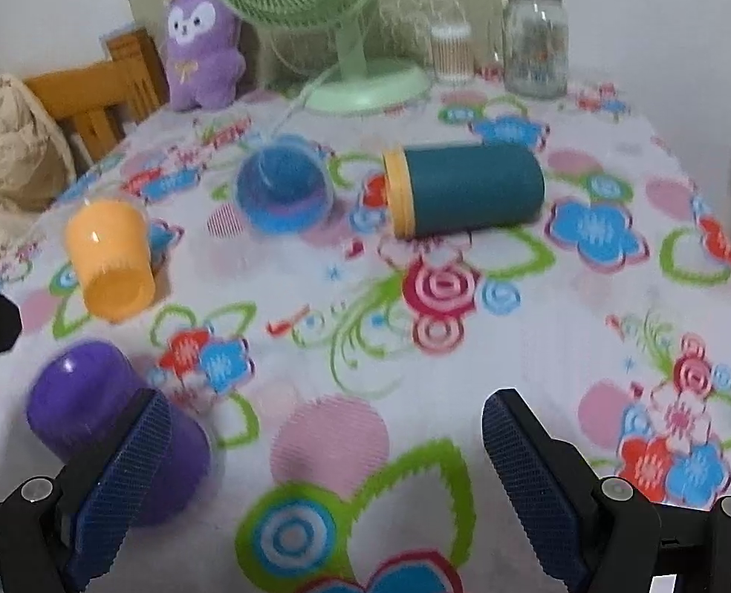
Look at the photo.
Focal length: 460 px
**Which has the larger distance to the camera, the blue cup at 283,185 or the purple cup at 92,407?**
the blue cup

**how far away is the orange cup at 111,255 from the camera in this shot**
10.8 inches

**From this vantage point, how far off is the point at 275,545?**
7.2 inches

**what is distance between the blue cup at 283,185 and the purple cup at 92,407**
10.4 inches

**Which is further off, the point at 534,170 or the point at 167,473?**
the point at 534,170

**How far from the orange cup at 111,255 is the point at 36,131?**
28.2 inches

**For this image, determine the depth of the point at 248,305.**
11.8 inches

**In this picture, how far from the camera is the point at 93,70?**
25.3 inches

